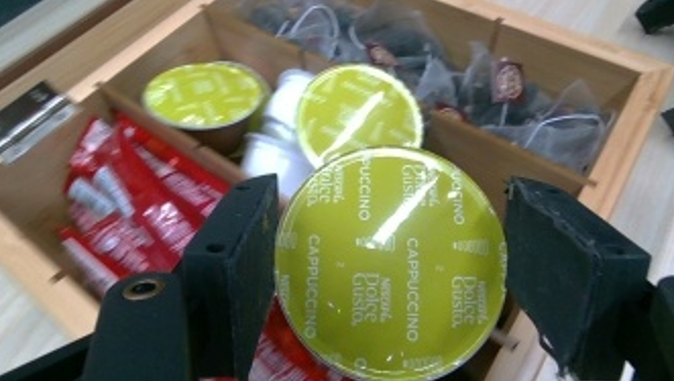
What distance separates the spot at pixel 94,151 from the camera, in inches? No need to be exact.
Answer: Approximately 8 in.
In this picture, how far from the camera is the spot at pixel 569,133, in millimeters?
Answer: 200 mm or so.
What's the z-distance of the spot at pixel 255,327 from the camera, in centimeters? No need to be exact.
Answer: 8 cm from the camera.
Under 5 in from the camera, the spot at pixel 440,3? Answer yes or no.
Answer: No.
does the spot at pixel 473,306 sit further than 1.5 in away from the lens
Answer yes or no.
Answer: Yes.
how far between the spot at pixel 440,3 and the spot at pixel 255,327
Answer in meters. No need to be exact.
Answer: approx 0.20 m
